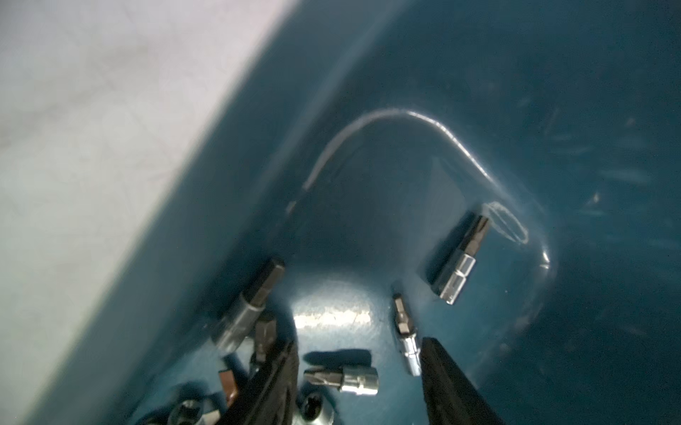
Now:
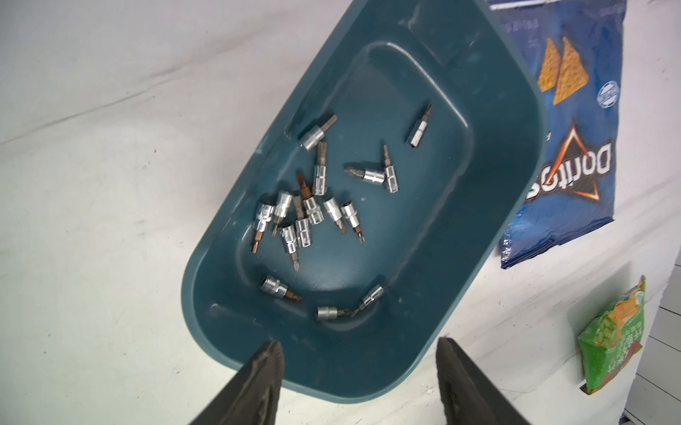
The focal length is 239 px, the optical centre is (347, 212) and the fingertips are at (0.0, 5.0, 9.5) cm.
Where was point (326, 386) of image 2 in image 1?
out of view
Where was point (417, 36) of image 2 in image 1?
[468, 96]
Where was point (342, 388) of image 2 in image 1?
out of view
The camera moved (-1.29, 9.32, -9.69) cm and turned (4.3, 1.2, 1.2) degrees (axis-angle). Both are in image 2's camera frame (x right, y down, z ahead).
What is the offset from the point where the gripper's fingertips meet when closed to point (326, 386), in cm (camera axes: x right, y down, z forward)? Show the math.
In image 1: out of view, so can't triangulate
Depth by eye ≈ 16.5 cm
Right of the camera ≈ -1.5 cm
Down from the camera ≈ 11.3 cm
Offset = (right, down, depth) − fingertips = (-1.5, 11.3, 16.5) − (0.0, 5.0, 9.5) = (-1.5, 6.3, 7.0) cm
Would closing now pinch that exact spot? no
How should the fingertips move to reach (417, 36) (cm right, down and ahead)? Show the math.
In image 1: (468, 96)
Lens distortion: small, but non-square pixels can throw off triangulation
Depth by eye ≈ 17.5 cm
Right of the camera ≈ 5.1 cm
Down from the camera ≈ -12.1 cm
Offset = (right, down, depth) − fingertips = (5.1, -12.1, 17.5) − (0.0, 5.0, 9.5) = (5.1, -17.1, 8.0) cm
Would closing now pinch that exact spot? no
